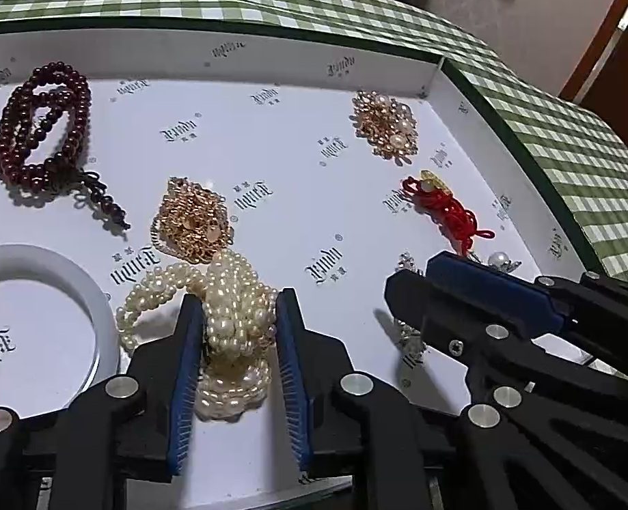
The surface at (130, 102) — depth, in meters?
Roughly 0.183 m from the viewpoint.
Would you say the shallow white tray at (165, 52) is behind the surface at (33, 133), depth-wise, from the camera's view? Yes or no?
yes
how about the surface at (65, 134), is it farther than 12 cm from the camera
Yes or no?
yes
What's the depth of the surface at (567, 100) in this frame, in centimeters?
Roughly 144.3 cm.
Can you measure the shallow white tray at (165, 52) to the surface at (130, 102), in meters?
Best guess: 0.035 m.
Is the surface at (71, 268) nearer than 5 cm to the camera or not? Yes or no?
no
